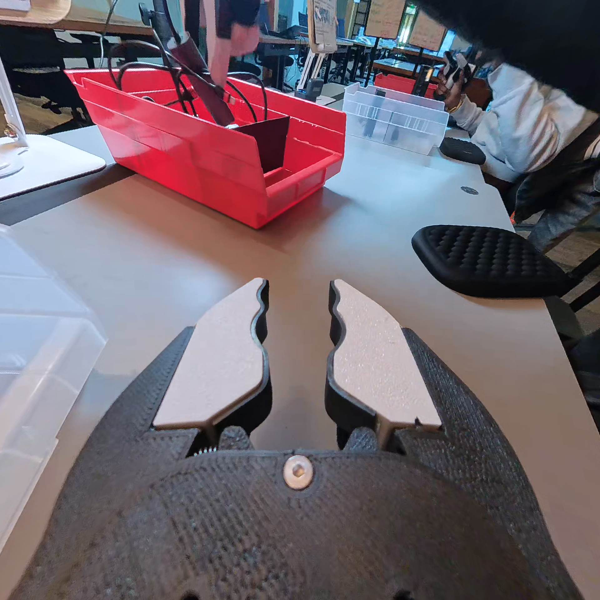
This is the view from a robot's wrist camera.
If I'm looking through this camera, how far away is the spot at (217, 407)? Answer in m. 0.066 m
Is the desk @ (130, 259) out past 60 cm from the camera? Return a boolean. False
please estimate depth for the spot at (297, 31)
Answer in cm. 292.2 cm
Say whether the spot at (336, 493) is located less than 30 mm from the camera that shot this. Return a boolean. False
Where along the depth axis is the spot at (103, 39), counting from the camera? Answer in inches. 57.5 in
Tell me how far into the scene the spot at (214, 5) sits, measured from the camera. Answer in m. 0.235 m
